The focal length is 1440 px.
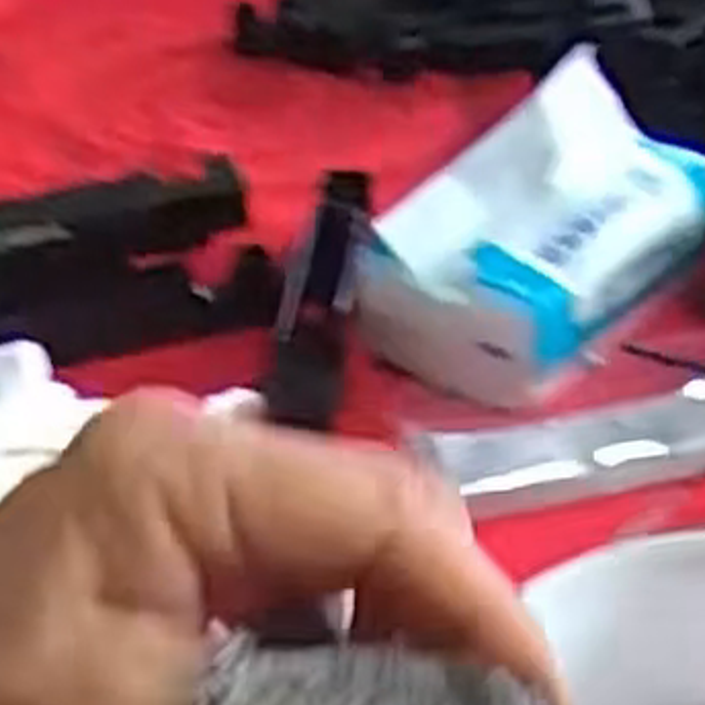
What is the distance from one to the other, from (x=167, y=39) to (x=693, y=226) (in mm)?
466

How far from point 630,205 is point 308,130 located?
1.065 ft

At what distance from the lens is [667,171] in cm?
61.3

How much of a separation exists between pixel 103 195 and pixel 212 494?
433mm

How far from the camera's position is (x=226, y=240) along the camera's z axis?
2.121 ft

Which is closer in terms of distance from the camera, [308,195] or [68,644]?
[68,644]

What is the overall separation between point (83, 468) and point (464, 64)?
715mm

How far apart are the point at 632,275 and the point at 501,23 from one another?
348 millimetres

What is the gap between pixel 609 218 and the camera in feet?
1.924

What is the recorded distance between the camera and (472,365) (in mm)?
590

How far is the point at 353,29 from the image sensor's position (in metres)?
0.918

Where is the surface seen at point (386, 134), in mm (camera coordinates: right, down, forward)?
(21, -129, 870)

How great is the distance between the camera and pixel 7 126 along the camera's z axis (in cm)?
86.2

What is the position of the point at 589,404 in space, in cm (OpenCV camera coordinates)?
(9.2, 2.0, 55.7)

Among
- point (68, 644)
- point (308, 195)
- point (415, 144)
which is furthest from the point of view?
point (415, 144)

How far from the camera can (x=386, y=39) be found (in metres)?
0.904

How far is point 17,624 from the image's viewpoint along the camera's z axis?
0.220 metres

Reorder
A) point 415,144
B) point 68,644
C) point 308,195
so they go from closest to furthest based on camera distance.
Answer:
point 68,644, point 308,195, point 415,144

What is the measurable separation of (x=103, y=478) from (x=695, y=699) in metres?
0.234

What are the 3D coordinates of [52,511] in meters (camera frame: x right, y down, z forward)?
(-0.045, 0.024, 0.223)

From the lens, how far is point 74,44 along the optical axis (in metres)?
0.962
